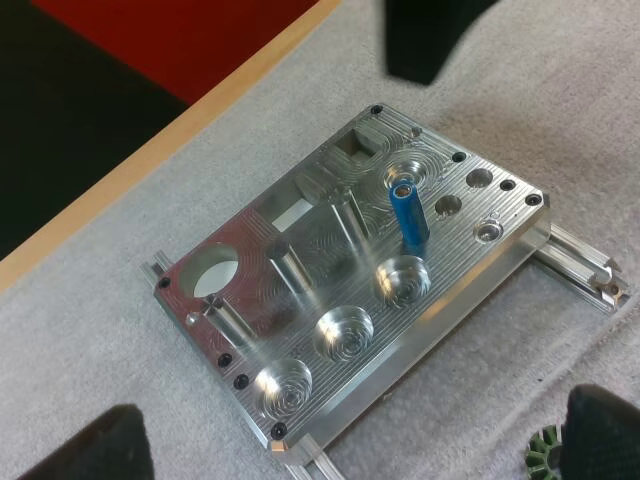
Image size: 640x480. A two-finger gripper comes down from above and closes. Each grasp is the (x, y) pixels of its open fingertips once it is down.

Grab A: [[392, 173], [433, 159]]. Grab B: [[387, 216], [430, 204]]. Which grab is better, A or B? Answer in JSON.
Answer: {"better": "B", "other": "misses"}

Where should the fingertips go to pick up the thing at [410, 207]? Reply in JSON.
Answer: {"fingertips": [[383, 228], [438, 209]]}

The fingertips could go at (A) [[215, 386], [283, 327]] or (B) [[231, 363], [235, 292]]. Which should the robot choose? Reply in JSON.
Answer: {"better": "B", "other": "misses"}

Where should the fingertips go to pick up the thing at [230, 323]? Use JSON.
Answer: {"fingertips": [[206, 331], [257, 323]]}

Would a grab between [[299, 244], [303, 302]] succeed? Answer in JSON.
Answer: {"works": true}

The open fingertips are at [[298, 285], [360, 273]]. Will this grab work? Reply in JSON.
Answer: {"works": false, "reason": "finger_hits_object"}

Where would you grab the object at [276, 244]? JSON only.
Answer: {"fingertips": [[270, 289], [318, 258]]}

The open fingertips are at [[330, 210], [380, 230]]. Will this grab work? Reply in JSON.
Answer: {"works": true}

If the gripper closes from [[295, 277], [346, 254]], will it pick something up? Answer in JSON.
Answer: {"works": false, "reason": "misses"}

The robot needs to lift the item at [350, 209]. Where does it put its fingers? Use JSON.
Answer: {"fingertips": [[327, 235], [377, 212]]}

